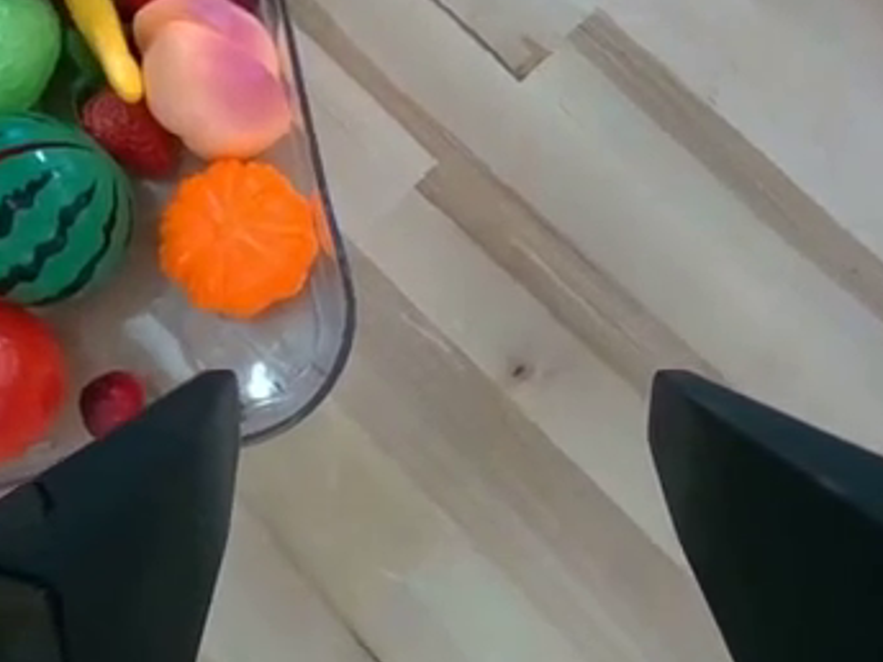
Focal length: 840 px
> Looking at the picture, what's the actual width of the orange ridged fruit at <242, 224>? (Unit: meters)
About 0.050 m across.
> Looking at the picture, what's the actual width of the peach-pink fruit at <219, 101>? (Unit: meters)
About 0.036 m across.
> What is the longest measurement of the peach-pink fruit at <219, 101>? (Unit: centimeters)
Maybe 5.1 cm.
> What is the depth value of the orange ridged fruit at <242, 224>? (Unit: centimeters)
26.7 cm or so.
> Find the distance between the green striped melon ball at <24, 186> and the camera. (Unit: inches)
The green striped melon ball at <24, 186> sits about 9.5 in away.
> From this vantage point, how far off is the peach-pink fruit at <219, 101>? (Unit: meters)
Somewhere near 0.273 m.
